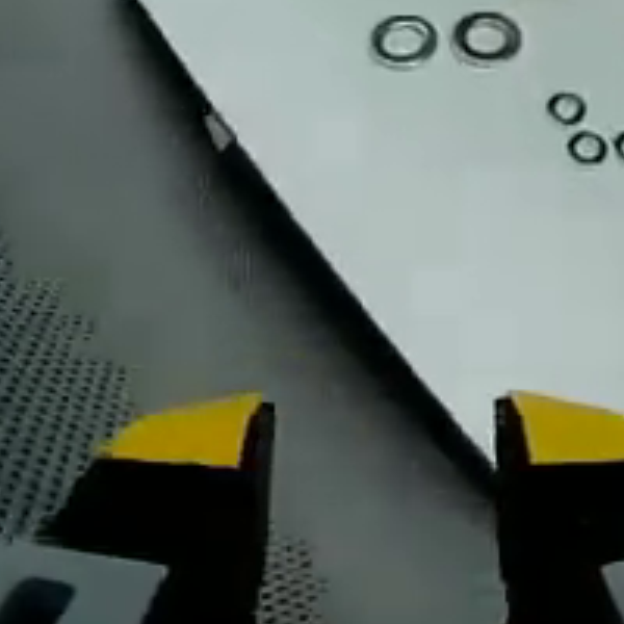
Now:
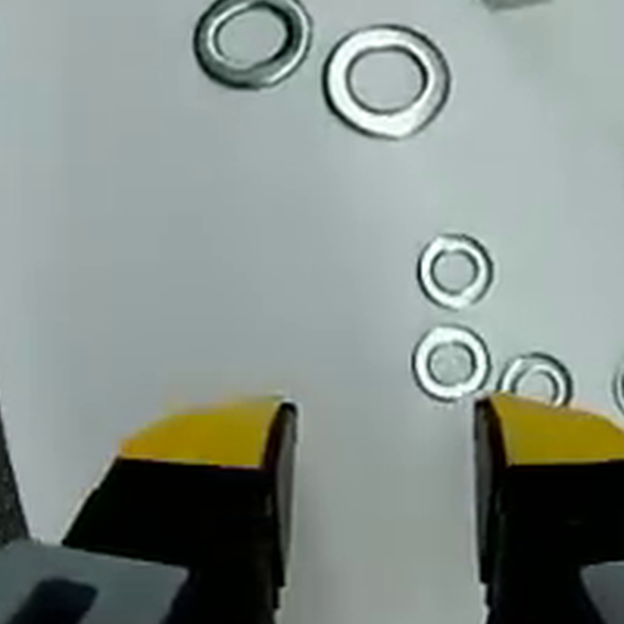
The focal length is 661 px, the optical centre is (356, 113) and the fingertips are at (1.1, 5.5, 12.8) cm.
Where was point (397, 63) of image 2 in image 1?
[487, 30]
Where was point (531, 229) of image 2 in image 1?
[594, 79]
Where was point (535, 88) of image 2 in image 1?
[568, 17]
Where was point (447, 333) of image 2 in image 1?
[577, 136]
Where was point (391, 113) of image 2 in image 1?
[497, 53]
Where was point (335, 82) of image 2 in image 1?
[459, 49]
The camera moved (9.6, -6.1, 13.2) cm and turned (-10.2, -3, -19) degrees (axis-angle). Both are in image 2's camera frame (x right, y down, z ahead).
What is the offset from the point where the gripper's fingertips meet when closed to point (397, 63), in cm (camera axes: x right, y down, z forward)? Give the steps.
Same point in image 1: (487, 30)
Lens distortion: small
Corrected for the turn = (487, 30) rotated by (10.2, 3, 19) degrees = (569, -37)
Disparity in x = 569 - 397 = 172 px
Pixels from centre = 569 - 356 = 213 px
Depth = (focal length * move right - pixels from centre * move ahead) / disparity = (661 * 9.6 - 213 * 13.2) / 172 = (6345.6 - 2811.6) / 172 = 3534 / 172 = 20.5 cm
Right of the camera = (x - centre x) * depth / focal length = (397 - 356) * 20.5 / 661 = 1.3 cm
Down from the camera = (y - centre y) * depth / focal length = (63 - 113) * 20.5 / 661 = -1.6 cm
From the fingertips = (right, down, depth) - fingertips = (1.3, -1.6, 20.5) - (1.1, 5.5, 12.8) = (0.2, -7.1, 7.7) cm
Would the fingertips close on that exact spot? no
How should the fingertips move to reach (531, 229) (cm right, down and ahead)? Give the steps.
Same point in image 1: (594, 79)
Lens distortion: small
Corrected for the turn = (594, 79) rotated by (10.2, 3, 19) degrees = (655, 48)
Disparity in y = 48 - 229 = -181 px
Pixels from centre = 48 - 113 = -65 px
Depth = (focal length * move down - pixels from centre * move ahead) / disparity = (661 * (-6.1) - (-65) * 13.2) / (-181) = (-4032.1 - (-858)) / (-181) = -3174.1 / (-181) = 17.5 cm
Right of the camera ~ 4.8 cm
Down from the camera ~ 3.2 cm
From the fingertips = (right, down, depth) - fingertips = (4.8, 3.2, 17.5) - (1.1, 5.5, 12.8) = (3.7, -2.3, 4.7) cm
Would the fingertips close on that exact spot? no
